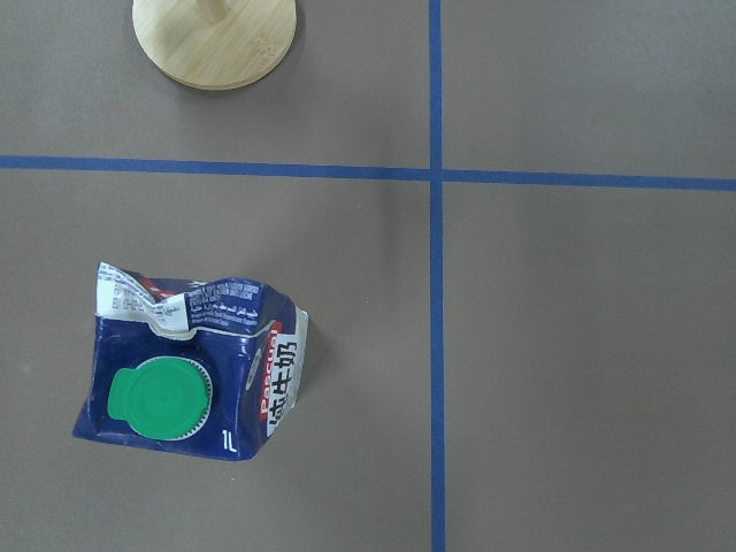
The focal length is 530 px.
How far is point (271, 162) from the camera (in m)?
0.422
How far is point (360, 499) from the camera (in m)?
0.392
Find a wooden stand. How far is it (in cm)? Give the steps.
Position in the image: (213, 45)
Edge pixels: (140, 44), (290, 44)
Apparent span = 290 - 140 = 150 px
Physical span ≈ 11.6 cm
Distance from the camera = focal length * physical span / apparent span = 530 * 11.6 / 150 = 41.0 cm
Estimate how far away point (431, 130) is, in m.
0.434
